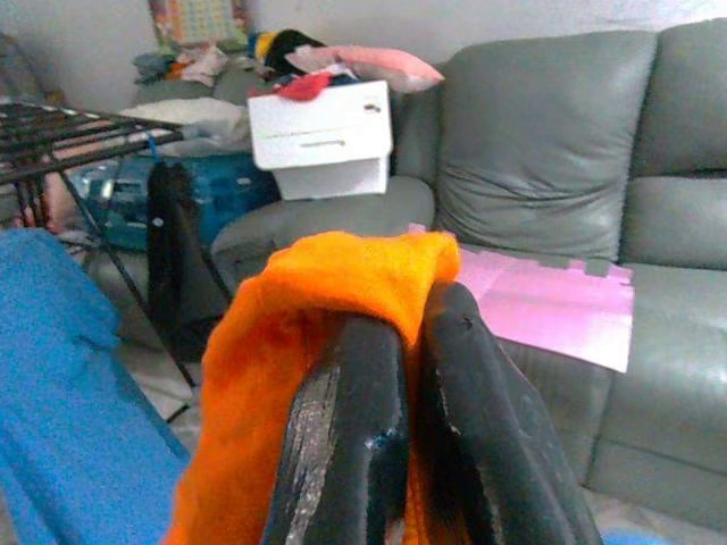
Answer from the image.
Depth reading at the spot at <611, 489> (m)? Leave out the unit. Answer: 0.948
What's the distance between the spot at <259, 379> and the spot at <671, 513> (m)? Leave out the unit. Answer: 1.140
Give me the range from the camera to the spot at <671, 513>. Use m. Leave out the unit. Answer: 0.916
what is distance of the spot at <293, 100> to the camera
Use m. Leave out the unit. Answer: 1.203
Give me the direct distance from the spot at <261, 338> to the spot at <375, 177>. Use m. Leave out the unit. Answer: 1.222
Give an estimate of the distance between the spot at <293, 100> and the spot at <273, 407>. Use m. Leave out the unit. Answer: 1.218
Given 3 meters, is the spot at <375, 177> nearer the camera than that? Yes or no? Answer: Yes
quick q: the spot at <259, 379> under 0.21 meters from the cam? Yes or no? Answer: Yes
